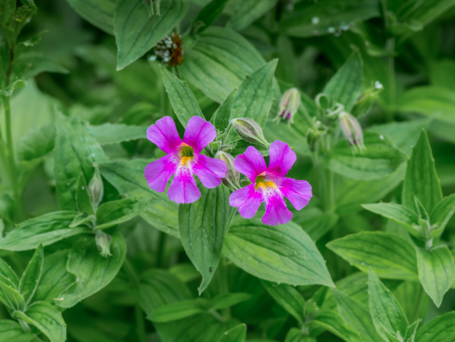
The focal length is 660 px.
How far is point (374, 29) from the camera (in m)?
0.403
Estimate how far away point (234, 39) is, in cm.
34.9
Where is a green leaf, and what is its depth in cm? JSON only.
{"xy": [275, 253], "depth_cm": 30.0}
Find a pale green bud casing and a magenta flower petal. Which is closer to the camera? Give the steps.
Pale green bud casing: at (96, 188), depth ≈ 30.1 cm
Magenta flower petal: at (159, 173), depth ≈ 25.6 cm
Depths: 25.6 < 30.1
Answer: magenta flower petal
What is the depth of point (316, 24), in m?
0.395
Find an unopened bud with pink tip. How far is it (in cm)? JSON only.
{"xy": [352, 130], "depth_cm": 31.5}
